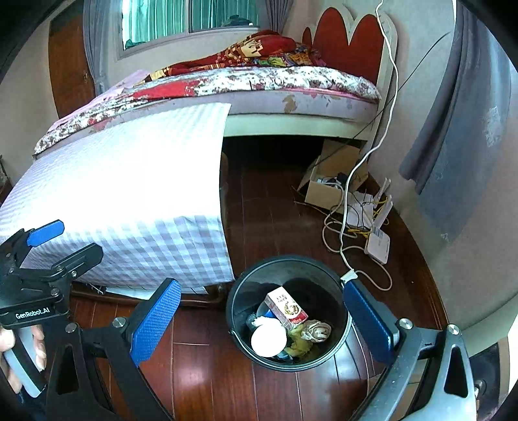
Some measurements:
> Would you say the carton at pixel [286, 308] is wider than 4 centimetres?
yes
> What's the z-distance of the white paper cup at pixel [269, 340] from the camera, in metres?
approximately 0.342 metres
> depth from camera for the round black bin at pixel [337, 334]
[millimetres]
approximately 327 millimetres
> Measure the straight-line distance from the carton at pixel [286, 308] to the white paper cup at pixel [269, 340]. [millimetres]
approximately 115 millimetres
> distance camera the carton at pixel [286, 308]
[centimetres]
approximately 44.6 centimetres
